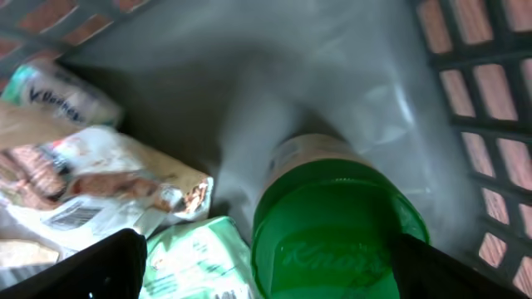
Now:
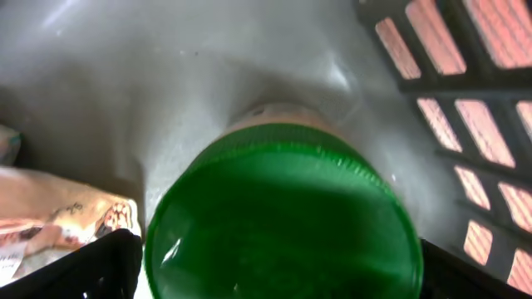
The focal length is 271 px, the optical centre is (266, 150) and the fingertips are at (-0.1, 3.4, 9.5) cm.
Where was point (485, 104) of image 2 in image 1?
[524, 144]
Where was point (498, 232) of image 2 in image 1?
[511, 243]
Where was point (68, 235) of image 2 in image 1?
[164, 198]
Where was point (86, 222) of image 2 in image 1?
[178, 190]
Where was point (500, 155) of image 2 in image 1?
[526, 183]
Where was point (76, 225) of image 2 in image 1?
[171, 191]
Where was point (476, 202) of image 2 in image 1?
[496, 217]
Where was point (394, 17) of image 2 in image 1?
[462, 71]
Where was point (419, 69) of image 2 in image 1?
[474, 113]
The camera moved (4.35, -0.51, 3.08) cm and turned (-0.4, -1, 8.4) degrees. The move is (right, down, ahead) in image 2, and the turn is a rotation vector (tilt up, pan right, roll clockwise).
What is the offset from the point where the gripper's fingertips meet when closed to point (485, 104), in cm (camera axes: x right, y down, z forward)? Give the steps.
Match in image 1: (524, 144)
Lens distortion: small
Without the rotation = (524, 144) rotated by (0.4, 1, -8.4) degrees = (529, 103)
Parallax in x = 529 − 485 = 44 px
Pixels from centre = 529 − 266 = 263 px
Depth = (focal length × move right − pixels from centre × move ahead) ÷ parallax = (271 × 4.35 − 263 × 3.08) ÷ 44 = (1178.85 − 810.04) ÷ 44 = 368.81 ÷ 44 = 8.4 cm
Right of the camera = (x − centre x) × depth ÷ focal length = (485 − 266) × 8.4 ÷ 271 = 6.8 cm
Down from the camera = (y − centre y) × depth ÷ focal length = (104 − 150) × 8.4 ÷ 271 = -1.4 cm
From the fingertips = (right, down, depth) − fingertips = (6.8, -1.4, 8.4) − (-0.1, 3.4, 9.5) = (6.9, -4.8, -1.1) cm
Between the fingers? no
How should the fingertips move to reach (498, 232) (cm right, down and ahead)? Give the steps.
Match in image 1: (511, 243)
Lens distortion: small
Without the rotation = (511, 243) rotated by (0.4, 1, -8.4) degrees = (530, 205)
Parallax in x = 530 − 498 = 32 px
Pixels from centre = 530 − 266 = 264 px
Depth = (focal length × move right − pixels from centre × move ahead) ÷ parallax = (271 × 4.35 − 264 × 3.08) ÷ 32 = (1178.85 − 813.12) ÷ 32 = 365.73 ÷ 32 = 11.4 cm
Right of the camera ≈ 9.9 cm
Down from the camera ≈ 3.6 cm
From the fingertips = (right, down, depth) − fingertips = (9.9, 3.6, 11.4) − (-0.1, 3.4, 9.5) = (10.0, 0.2, 1.9) cm
Between the fingers? no
